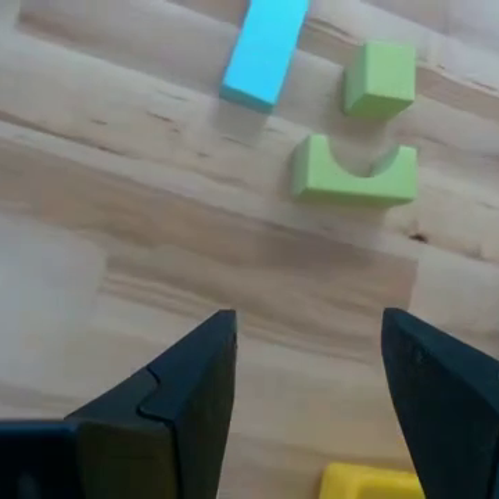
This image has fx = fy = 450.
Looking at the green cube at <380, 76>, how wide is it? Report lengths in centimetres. 4.0 centimetres.
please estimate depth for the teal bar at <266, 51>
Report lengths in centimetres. 24.0 centimetres.
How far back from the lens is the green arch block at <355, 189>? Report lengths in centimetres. 23.3 centimetres.
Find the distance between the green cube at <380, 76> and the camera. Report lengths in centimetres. 23.9 centimetres.
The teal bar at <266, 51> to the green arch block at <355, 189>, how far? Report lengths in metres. 0.088 metres.
